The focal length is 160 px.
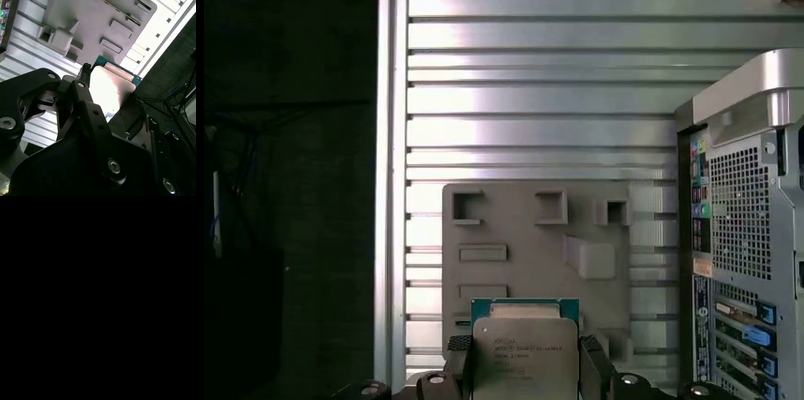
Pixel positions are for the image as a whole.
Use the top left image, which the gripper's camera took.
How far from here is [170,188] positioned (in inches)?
2.58

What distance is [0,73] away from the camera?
17.98 inches

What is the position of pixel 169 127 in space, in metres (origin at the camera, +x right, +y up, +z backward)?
(0.741, -0.306, -1.673)

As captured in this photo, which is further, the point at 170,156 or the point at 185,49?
the point at 185,49

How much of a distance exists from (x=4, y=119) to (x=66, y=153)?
0.028 metres

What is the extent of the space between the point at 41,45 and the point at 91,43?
0.130 meters

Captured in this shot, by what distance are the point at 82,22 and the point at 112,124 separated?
1367 millimetres

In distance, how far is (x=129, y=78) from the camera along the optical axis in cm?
14.2

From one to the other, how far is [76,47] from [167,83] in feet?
4.010

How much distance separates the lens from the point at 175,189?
2.60 inches

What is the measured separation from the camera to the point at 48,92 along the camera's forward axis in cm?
10.0

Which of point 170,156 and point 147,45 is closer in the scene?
point 170,156

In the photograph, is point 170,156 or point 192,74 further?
point 192,74

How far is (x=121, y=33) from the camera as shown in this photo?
387 mm

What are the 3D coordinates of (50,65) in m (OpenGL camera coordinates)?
(-0.130, 0.090, -0.443)

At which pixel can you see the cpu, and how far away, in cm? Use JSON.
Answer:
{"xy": [110, 88], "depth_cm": 14.5}

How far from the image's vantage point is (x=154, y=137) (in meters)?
0.094

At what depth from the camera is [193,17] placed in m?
1.114
